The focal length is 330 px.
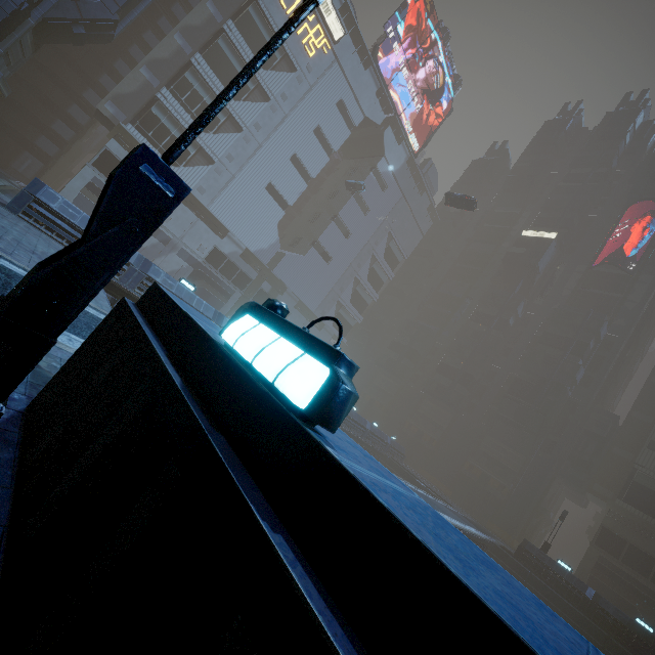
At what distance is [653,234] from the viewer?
5381cm

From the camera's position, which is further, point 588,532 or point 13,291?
point 588,532

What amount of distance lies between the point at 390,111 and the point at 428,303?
3792 cm

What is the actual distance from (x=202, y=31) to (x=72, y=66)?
18.8 metres

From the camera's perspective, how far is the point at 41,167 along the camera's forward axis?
44031 mm

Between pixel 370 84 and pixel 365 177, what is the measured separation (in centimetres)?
1397

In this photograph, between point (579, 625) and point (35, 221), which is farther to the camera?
point (579, 625)

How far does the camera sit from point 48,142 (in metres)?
43.7

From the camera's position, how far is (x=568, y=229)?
6131cm

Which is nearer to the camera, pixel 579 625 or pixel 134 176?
pixel 134 176

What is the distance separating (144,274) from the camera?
19.7 metres

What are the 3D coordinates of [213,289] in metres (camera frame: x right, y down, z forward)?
(-16.96, -5.71, 48.69)

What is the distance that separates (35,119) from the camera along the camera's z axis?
43188 mm

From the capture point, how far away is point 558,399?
47156mm

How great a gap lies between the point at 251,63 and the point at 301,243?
2256 inches

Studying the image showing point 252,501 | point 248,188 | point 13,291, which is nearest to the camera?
point 252,501

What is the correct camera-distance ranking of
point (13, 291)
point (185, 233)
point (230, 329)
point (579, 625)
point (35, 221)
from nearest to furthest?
point (230, 329)
point (13, 291)
point (35, 221)
point (579, 625)
point (185, 233)

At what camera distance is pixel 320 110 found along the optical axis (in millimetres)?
50156

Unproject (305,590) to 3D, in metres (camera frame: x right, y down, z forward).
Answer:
(-0.07, 0.87, 1.09)

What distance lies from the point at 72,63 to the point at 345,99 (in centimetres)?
3787

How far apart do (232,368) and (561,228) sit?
77.1m

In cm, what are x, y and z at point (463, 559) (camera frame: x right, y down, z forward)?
(53, 91, 129)

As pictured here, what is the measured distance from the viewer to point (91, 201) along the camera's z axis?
3706cm
